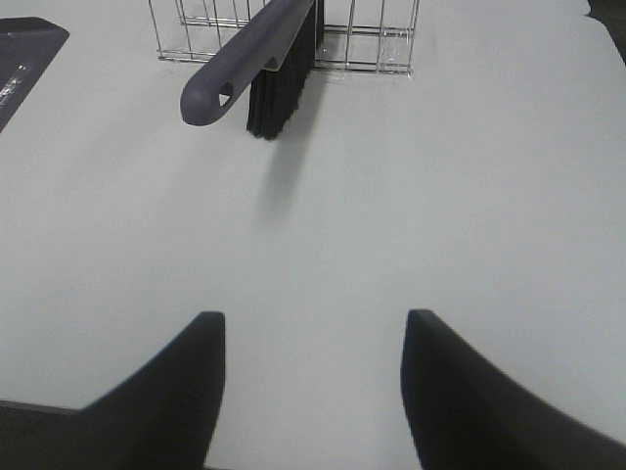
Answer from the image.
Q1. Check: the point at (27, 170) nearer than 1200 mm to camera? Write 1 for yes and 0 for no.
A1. 1

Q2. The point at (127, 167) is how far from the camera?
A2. 478 mm.

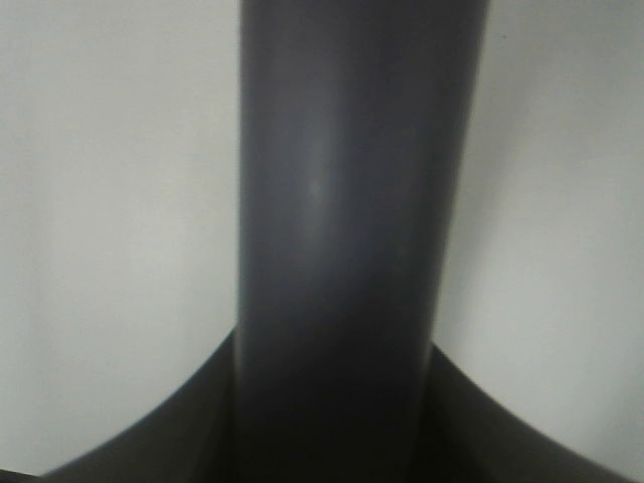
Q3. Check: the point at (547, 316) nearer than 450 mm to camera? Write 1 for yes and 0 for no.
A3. 1

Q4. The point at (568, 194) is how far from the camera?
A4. 211 mm.

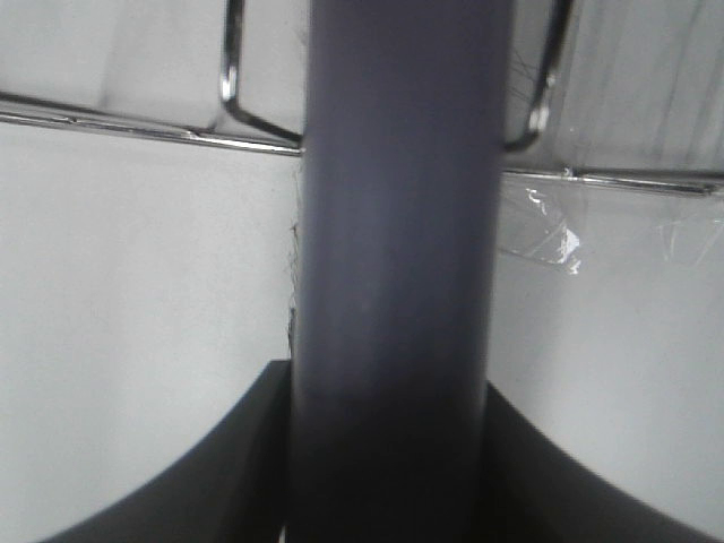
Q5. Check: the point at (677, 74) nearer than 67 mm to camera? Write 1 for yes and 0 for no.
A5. 0

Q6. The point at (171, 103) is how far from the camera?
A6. 176 mm.

